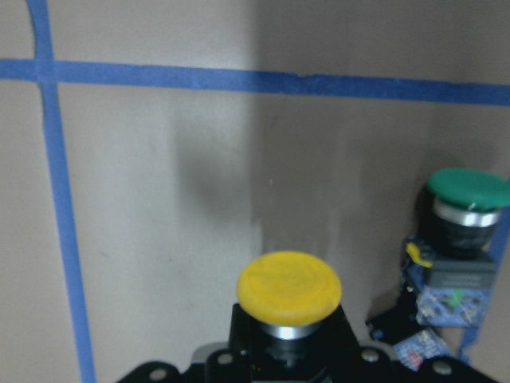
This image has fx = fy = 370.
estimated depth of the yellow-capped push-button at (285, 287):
13 centimetres
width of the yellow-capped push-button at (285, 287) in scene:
4 centimetres
